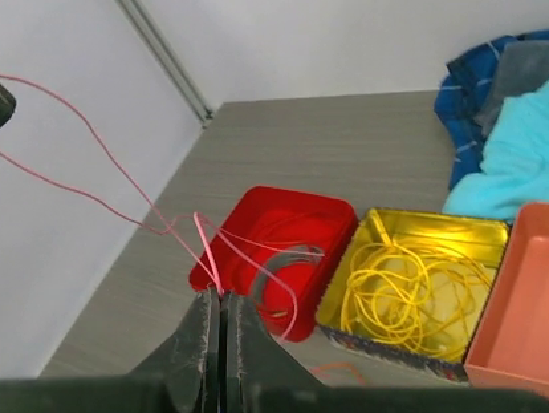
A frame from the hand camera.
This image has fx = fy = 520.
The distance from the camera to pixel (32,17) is 32.3 in.
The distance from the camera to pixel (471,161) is 25.5 in.
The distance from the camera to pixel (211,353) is 3.7 in.
